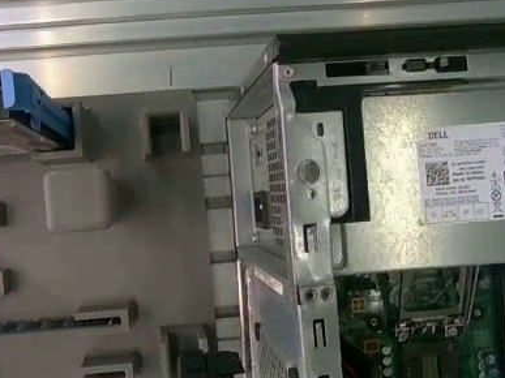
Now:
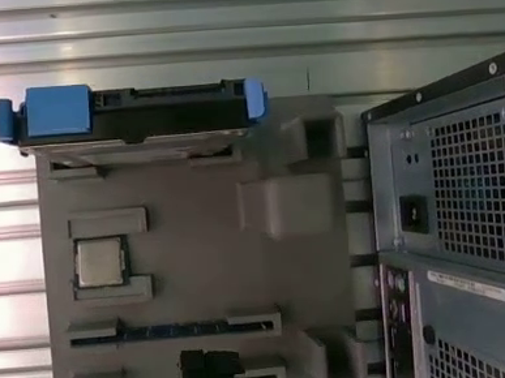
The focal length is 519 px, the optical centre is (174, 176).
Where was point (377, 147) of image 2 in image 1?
[236, 143]
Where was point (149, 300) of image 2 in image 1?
[1, 295]
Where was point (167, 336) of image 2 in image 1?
[13, 332]
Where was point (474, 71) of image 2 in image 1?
[259, 61]
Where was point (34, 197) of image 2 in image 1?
out of view
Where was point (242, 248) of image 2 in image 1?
[99, 244]
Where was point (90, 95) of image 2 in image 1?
out of view
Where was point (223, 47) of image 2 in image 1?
[86, 43]
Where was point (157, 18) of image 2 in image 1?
[20, 15]
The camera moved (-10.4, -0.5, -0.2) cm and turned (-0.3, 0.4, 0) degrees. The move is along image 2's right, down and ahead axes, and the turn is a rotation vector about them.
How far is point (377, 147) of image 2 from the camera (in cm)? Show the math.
In image 1: (236, 143)
Lens distortion: small
Corrected for the turn = (236, 143) rotated by (0.3, -0.4, 0) degrees = (232, 140)
Shift in x = 232 − 377 = -145 px
Pixels from centre = 232 − 174 = 58 px
Depth = (focal length × move right − pixels from centre × move ahead) / shift = (519 × (-10.4) − 58 × (-0.2)) / (-145) = (-5397.6 − (-11.6)) / (-145) = -5386 / (-145) = 37.1 cm
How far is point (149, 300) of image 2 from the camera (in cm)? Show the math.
In image 1: (1, 295)
Lens distortion: small
Corrected for the turn = (1, 295) rotated by (0.3, -0.4, 0) degrees = (-3, 292)
Shift in x = -3 − 149 = -152 px
Pixels from centre = -3 − 174 = -177 px
Depth = (focal length × move right − pixels from centre × move ahead) / shift = (519 × (-10.4) − (-177) × (-0.2)) / (-152) = (-5397.6 − 35.4) / (-152) = -5433 / (-152) = 35.7 cm
